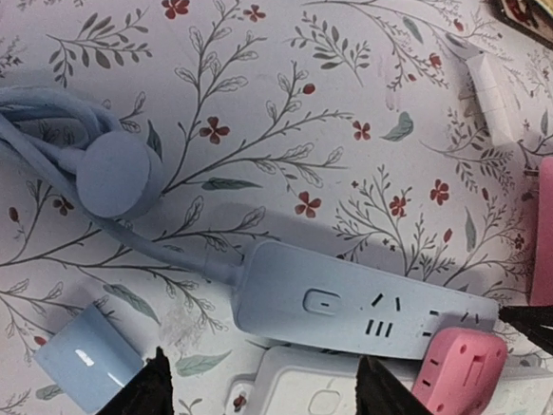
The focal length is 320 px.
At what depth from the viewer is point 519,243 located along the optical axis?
0.217 meters

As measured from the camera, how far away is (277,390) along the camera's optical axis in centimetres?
13.7

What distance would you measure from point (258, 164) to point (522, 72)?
264 mm

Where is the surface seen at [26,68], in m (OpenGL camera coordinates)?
(-0.141, 0.080, -0.133)

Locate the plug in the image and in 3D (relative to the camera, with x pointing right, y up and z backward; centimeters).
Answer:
(461, 372), at (10.6, -9.3, -14.7)

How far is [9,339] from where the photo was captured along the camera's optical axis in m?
0.131

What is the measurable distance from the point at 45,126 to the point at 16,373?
14.6 cm

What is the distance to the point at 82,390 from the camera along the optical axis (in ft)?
0.387

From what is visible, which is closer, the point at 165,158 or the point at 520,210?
the point at 165,158

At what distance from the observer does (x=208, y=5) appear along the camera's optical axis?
0.519ft

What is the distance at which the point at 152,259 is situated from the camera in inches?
6.02

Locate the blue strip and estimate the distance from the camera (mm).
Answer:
(342,306), 147 mm

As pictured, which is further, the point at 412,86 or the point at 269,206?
the point at 412,86

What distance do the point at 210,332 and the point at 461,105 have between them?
22.2 centimetres

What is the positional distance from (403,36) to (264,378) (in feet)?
0.743

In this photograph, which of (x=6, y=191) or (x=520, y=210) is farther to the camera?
(x=520, y=210)

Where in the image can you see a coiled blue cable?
(66, 157)

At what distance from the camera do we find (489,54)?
0.563 feet

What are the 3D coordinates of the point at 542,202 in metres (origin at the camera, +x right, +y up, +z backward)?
(0.208, 0.004, -0.195)

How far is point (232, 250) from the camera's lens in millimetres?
162
